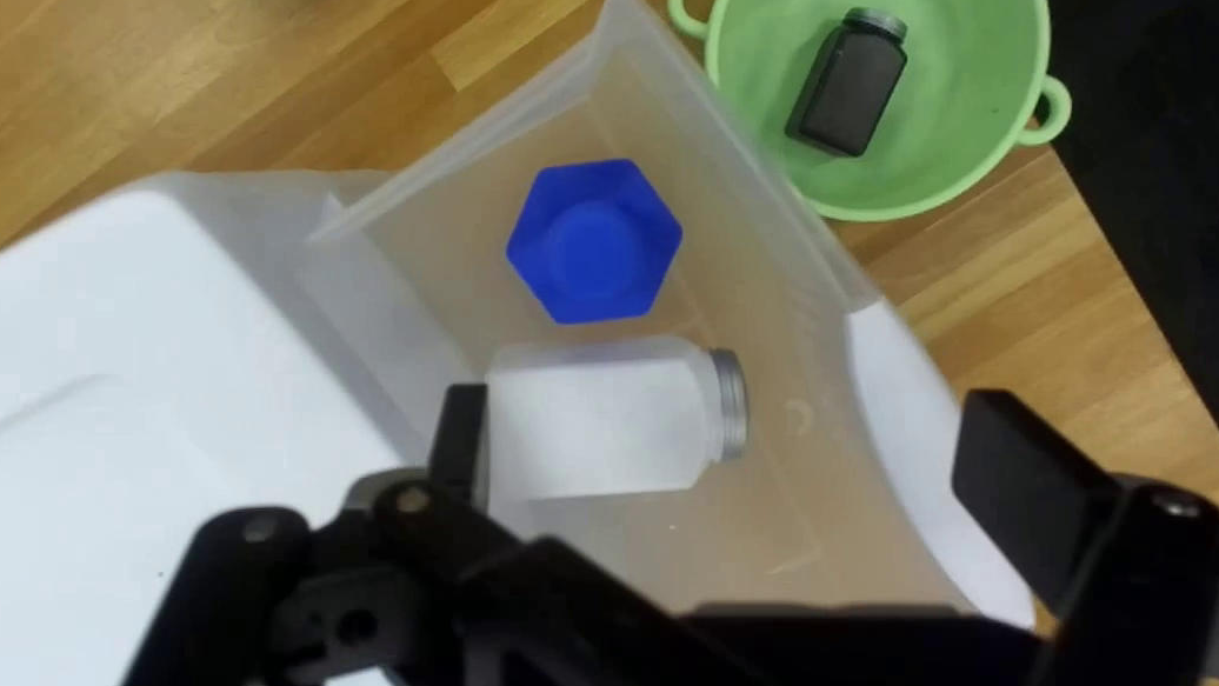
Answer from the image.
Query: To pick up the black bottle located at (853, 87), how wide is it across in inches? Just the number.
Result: 1.6
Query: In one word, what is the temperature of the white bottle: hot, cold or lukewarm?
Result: Unknown
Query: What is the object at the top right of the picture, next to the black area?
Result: It is a round green container with small loop handles.
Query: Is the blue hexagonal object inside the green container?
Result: No, it isn't.
